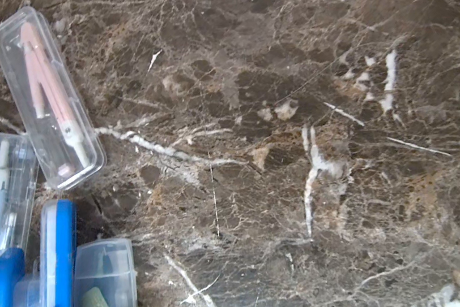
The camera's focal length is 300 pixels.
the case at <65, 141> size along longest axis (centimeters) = 14
